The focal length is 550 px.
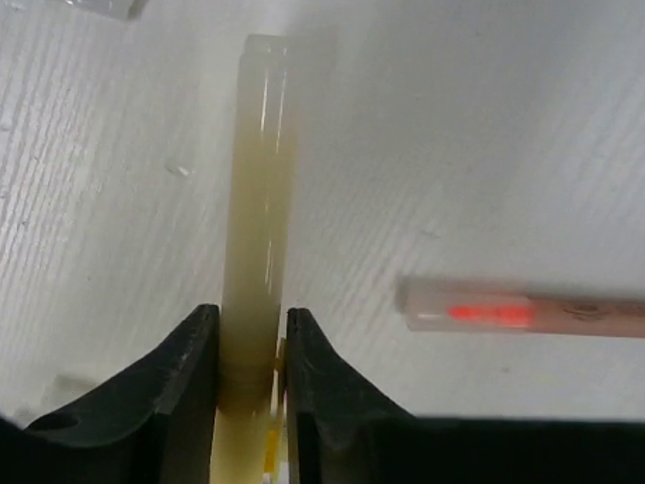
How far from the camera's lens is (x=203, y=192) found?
0.519ft

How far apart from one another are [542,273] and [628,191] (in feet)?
0.120

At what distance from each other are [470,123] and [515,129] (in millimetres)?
14

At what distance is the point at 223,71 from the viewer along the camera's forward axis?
15.0 cm

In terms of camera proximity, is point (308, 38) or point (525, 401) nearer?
point (308, 38)

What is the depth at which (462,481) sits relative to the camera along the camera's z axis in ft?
0.105

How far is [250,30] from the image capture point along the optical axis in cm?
14.8

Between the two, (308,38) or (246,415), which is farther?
(308,38)

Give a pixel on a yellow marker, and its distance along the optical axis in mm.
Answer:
[263, 189], 128 mm

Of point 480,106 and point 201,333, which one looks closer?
point 201,333

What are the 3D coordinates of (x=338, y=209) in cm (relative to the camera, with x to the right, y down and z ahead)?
(0.4, -1.0, 16.7)

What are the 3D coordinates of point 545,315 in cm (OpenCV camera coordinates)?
(7.2, 2.4, 18.6)

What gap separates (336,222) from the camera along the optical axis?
0.168m

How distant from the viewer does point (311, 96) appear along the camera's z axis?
0.155m

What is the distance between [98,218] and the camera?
0.154 metres

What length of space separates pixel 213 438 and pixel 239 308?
0.104 feet

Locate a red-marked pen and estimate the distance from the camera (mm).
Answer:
[559, 311], 187 mm

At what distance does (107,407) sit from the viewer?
3.02 inches

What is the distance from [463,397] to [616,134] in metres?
0.098
